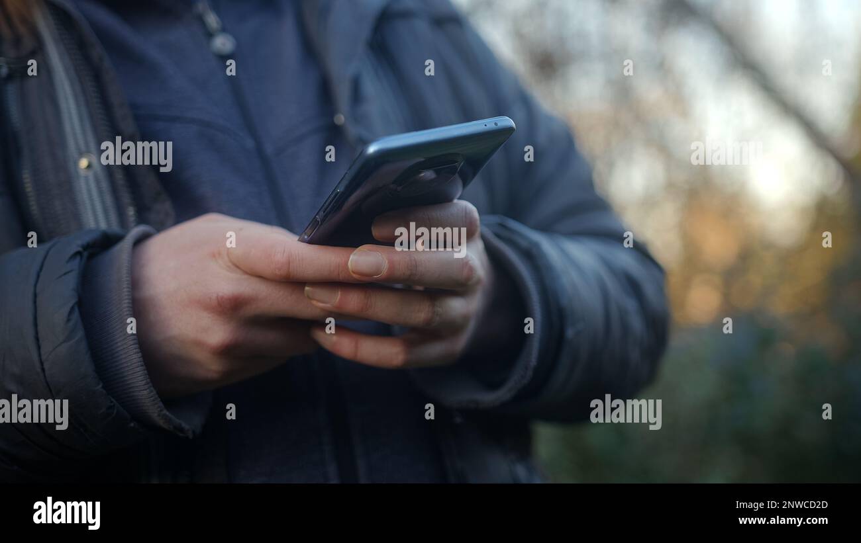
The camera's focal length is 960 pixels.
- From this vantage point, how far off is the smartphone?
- 45.6 cm
